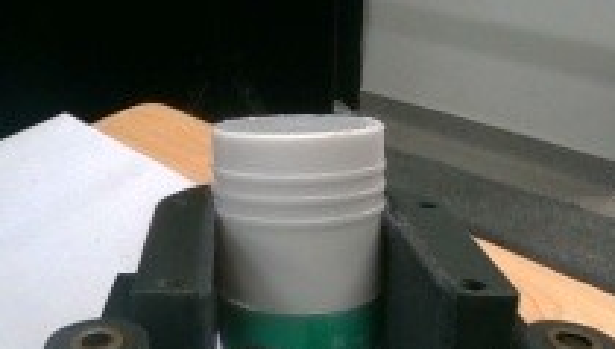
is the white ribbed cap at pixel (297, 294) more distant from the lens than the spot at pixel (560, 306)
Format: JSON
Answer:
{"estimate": false}
